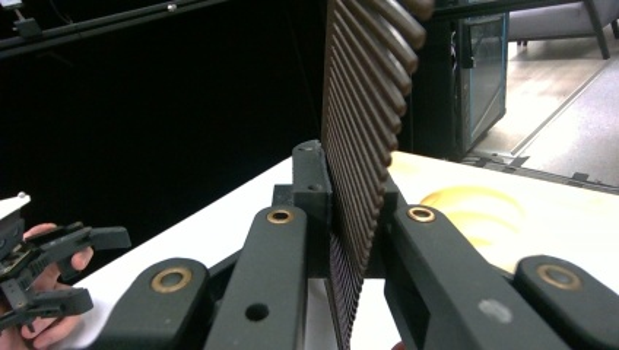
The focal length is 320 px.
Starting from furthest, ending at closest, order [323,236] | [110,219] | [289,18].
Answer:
[289,18] → [110,219] → [323,236]

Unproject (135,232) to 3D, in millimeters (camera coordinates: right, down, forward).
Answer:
(-643, 215, 1167)

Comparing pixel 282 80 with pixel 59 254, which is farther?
pixel 282 80

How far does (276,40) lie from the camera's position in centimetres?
127.9

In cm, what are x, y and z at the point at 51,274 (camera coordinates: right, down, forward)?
(-28.8, 11.2, 35.2)

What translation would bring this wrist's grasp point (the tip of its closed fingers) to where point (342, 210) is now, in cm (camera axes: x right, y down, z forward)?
(0.1, 0.4, -2.1)

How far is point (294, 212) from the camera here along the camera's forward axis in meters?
0.079

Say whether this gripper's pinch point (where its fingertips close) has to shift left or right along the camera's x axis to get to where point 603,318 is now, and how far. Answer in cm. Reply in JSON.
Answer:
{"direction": "right", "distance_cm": 3.6}

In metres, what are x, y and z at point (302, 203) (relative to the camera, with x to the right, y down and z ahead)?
(-0.002, 0.008, 0.091)

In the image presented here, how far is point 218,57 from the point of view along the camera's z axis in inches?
45.73

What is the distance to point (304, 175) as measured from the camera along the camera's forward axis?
100 millimetres

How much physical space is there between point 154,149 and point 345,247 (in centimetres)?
119.0

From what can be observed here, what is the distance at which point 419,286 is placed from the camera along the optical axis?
0.207ft

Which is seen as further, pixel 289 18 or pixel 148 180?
pixel 289 18

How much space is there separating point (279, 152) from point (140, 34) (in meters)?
0.686

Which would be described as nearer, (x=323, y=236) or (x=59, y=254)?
(x=323, y=236)

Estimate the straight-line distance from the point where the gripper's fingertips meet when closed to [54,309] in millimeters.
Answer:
297

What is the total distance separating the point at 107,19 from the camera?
89.2 cm

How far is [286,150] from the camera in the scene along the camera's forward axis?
1.458 meters

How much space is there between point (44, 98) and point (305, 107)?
0.928 meters

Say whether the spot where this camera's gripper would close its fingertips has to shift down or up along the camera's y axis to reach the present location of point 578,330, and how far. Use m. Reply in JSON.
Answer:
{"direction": "down", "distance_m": 0.017}

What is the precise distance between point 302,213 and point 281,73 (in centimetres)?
133.1

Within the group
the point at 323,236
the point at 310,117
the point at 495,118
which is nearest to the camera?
the point at 323,236

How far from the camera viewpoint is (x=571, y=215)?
365 millimetres

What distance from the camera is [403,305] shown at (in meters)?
0.075

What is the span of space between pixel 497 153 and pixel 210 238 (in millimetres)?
1706

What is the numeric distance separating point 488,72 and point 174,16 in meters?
1.516
